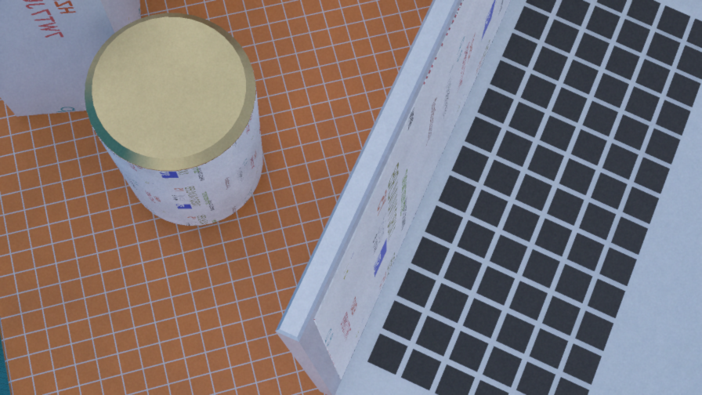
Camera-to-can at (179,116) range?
About 14.7 inches.

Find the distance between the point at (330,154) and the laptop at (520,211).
About 4.3 inches.

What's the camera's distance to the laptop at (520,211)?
About 18.7 inches.

